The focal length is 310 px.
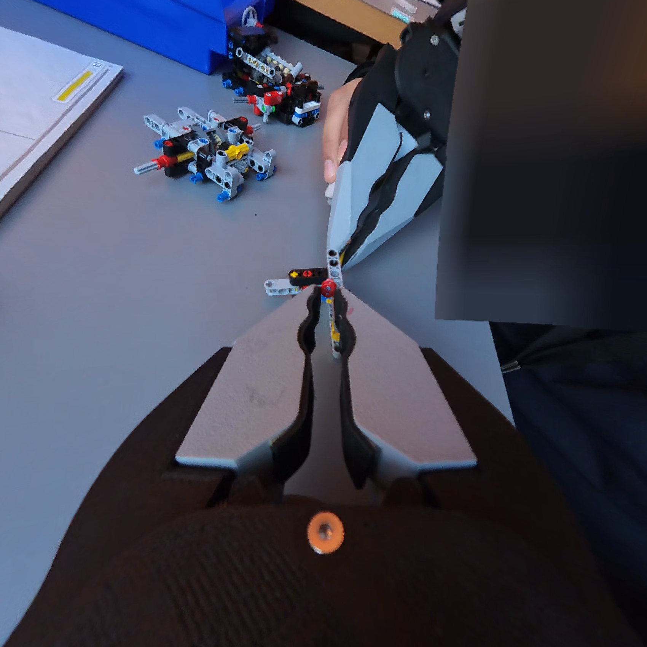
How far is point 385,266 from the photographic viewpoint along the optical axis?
0.833 ft

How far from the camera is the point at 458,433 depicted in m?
0.070

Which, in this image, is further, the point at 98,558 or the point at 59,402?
the point at 59,402

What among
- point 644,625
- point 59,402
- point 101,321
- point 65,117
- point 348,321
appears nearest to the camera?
point 348,321

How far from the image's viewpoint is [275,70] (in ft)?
1.035

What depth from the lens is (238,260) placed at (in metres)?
0.211

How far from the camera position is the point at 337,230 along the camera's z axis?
0.200 m

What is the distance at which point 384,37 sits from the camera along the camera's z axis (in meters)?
0.444

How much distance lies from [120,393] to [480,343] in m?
0.240

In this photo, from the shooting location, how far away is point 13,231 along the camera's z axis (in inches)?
6.82

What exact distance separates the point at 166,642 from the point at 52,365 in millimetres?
151

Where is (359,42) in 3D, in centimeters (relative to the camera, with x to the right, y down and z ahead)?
(5.9, -44.5, 47.6)

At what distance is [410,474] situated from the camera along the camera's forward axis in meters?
0.063

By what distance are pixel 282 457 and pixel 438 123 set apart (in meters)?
0.227

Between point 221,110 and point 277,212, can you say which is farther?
point 221,110

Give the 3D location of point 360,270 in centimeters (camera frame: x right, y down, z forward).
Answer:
(3.0, -4.3, 24.3)

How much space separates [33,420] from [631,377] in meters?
0.355

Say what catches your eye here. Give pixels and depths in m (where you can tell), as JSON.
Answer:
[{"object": "blue bin", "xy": [141, 1], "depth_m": 0.278}, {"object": "small red pin", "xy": [327, 288]}]
